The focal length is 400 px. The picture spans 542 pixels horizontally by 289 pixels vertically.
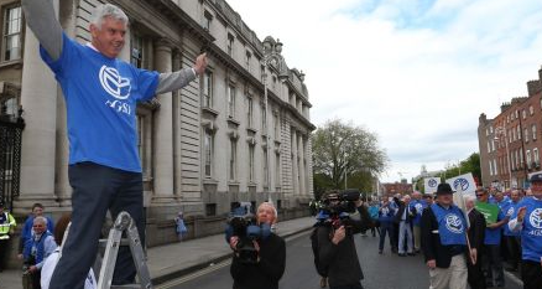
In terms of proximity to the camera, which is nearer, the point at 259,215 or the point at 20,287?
the point at 259,215

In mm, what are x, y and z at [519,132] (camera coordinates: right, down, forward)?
(30773, -1532, 48399)

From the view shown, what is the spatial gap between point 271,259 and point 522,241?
377cm

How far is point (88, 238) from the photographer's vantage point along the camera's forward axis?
2.13 metres

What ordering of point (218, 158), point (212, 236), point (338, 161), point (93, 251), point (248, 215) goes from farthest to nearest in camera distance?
1. point (338, 161)
2. point (218, 158)
3. point (212, 236)
4. point (248, 215)
5. point (93, 251)

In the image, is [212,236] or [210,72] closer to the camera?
[212,236]

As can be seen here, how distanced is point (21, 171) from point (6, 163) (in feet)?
4.22

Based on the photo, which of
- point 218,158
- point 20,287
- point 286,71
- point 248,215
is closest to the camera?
point 248,215

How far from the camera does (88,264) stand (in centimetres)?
212

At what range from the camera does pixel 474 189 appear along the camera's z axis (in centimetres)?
1136

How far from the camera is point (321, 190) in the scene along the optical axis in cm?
6431

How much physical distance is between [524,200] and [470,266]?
2.22 meters

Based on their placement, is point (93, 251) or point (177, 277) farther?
point (177, 277)

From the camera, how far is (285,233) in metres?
22.8

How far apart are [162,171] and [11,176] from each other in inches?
256

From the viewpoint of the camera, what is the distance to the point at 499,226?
8.64 m

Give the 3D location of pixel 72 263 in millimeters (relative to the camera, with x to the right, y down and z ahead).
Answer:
(-1011, 607, 2066)

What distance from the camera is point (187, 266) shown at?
442 inches

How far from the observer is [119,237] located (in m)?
2.30

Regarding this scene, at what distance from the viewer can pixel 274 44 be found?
4011 cm

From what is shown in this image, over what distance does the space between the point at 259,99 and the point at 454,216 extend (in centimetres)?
2976

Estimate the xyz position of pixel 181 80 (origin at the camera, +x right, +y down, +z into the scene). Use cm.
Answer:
(-68, -49, 308)

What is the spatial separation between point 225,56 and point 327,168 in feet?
127
